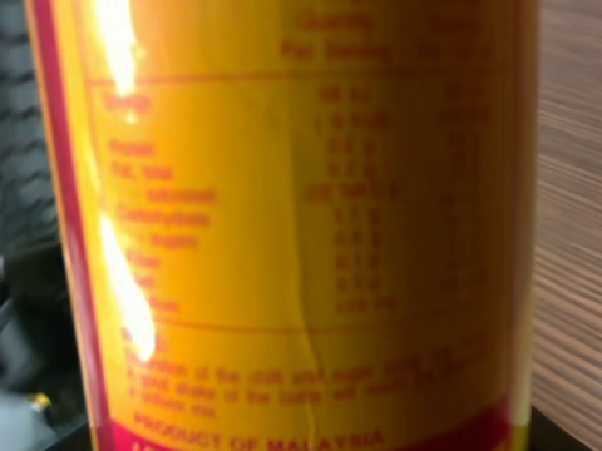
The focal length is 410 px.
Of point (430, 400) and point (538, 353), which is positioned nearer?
point (430, 400)

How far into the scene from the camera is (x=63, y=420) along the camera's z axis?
376mm

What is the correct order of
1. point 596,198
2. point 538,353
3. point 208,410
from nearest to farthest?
point 208,410, point 596,198, point 538,353

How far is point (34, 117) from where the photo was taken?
16.86 inches

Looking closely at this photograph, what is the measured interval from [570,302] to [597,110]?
0.10 meters

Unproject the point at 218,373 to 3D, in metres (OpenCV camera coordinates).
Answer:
(-0.011, 0.020, 0.055)

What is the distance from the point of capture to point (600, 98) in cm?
18.4

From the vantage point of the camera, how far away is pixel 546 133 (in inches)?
7.93

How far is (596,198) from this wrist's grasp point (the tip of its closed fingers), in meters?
0.18

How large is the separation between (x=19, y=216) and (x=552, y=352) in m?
0.53

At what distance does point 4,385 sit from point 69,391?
47mm

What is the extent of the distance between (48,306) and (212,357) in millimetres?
405

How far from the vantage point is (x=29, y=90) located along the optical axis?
16.26 inches

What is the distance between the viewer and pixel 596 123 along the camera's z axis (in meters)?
0.19

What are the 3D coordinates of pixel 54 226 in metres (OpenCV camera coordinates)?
(-0.301, 0.001, 0.515)

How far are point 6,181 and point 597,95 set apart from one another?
51.5cm

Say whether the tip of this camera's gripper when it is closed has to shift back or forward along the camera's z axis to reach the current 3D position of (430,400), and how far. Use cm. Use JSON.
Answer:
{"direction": "back", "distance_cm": 3.9}

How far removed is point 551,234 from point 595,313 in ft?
0.16

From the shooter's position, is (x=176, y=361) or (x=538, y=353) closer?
(x=176, y=361)

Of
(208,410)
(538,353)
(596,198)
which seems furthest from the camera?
(538,353)

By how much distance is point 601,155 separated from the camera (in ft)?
0.62

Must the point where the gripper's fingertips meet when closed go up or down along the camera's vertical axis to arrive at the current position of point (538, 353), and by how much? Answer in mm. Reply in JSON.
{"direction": "down", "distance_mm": 41}

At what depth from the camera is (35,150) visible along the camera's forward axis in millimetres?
448

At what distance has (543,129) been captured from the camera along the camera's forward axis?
0.20m

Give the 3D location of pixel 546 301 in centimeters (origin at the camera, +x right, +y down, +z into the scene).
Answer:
(13.8, 4.3, 22.0)

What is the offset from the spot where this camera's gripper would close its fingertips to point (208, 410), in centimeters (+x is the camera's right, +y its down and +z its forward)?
(-1.8, -1.0, -3.9)
